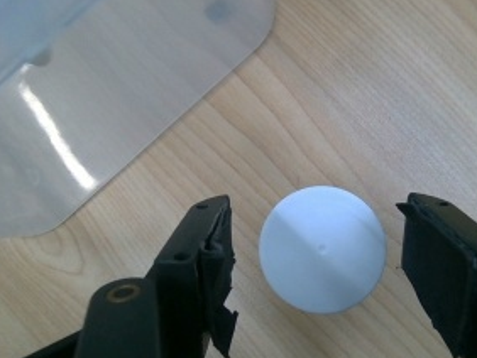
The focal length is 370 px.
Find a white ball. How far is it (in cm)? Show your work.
Position in the image: (322, 237)
Edge pixels: (322, 186), (322, 313)
Size in the image = 313 - 186 = 127 px
Physical size ~ 3.9 cm
Depth = focal length * physical size / size in the image = 370 * 3.9 / 127 = 11.4 cm
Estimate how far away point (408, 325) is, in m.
0.164
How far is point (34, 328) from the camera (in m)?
0.166
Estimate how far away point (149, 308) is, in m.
0.062
